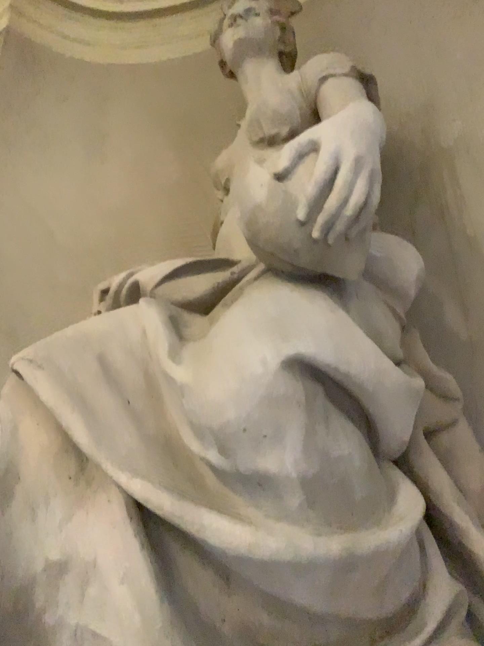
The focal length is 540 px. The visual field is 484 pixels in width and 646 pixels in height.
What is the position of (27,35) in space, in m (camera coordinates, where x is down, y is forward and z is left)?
(-1.85, 3.50, 1.39)

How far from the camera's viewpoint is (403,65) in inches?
103

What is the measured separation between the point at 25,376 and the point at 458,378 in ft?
4.93

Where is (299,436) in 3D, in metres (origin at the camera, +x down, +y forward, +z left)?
(0.24, 1.12, -0.12)

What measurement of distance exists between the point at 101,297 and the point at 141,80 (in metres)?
2.16

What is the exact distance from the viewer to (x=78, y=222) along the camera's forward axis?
3.15 metres

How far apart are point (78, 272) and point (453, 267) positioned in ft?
6.44

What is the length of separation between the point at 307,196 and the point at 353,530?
2.43 feet

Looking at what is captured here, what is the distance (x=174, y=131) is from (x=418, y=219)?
70.0 inches

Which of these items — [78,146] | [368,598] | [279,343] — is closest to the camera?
[279,343]

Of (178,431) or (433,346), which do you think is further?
(433,346)

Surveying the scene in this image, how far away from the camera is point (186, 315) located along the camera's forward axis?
154 cm

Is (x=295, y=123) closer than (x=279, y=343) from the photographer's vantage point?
No

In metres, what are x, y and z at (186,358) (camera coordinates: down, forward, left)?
(0.08, 1.23, 0.13)

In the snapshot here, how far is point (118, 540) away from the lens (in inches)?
46.7

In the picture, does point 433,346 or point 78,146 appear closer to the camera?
point 433,346

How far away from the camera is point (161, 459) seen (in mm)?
1259

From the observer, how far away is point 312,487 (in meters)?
1.13

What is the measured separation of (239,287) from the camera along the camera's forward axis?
1430 millimetres

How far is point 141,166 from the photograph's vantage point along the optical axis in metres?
3.33

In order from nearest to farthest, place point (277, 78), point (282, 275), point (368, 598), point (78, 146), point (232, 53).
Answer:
point (368, 598)
point (282, 275)
point (277, 78)
point (232, 53)
point (78, 146)

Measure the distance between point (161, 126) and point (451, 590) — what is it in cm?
303

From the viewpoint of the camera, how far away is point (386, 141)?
2529mm
